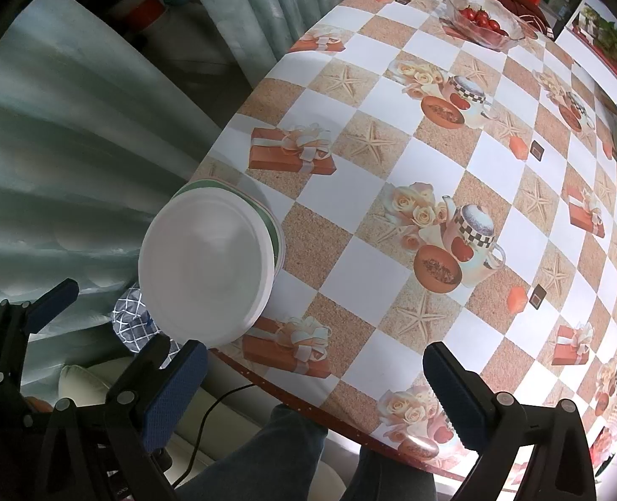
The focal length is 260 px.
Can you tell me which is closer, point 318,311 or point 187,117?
point 318,311

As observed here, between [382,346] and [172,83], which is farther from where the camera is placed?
[172,83]

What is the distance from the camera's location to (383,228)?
8.75 inches

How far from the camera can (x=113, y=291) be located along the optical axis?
2.073 feet

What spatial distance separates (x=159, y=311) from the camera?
21.5cm

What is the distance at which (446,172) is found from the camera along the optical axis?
21.4 centimetres

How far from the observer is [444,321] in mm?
207

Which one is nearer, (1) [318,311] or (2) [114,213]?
(1) [318,311]

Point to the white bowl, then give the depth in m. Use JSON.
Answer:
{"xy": [206, 270], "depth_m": 0.231}

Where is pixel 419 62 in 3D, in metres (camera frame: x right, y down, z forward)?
(0.127, -0.222, 0.223)

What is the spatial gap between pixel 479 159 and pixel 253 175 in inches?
9.03

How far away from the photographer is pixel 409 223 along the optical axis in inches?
8.60

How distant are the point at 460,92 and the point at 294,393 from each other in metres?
0.37

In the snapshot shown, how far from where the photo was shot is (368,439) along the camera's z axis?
211mm

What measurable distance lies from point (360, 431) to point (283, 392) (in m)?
0.09

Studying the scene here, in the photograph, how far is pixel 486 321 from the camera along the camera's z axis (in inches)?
7.85

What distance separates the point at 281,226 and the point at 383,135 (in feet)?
0.43

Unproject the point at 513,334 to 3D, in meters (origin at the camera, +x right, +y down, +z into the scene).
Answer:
(0.207, 0.082, 0.192)
